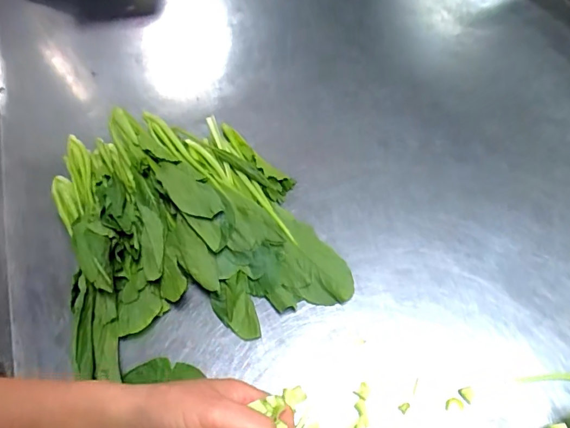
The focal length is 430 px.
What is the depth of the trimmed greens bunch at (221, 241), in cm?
59.3
